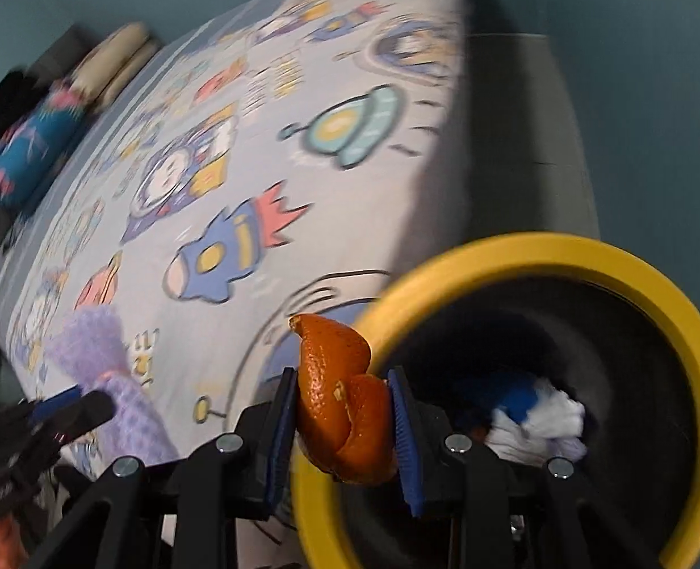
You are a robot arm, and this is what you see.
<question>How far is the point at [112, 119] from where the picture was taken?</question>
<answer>109.6 cm</answer>
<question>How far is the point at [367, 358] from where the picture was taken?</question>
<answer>12.7 cm</answer>
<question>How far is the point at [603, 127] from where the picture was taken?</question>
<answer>58.4 cm</answer>
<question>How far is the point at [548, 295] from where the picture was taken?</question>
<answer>20.9 cm</answer>
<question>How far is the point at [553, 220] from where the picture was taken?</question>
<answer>75.1 cm</answer>
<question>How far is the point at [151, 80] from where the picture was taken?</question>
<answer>111.3 cm</answer>
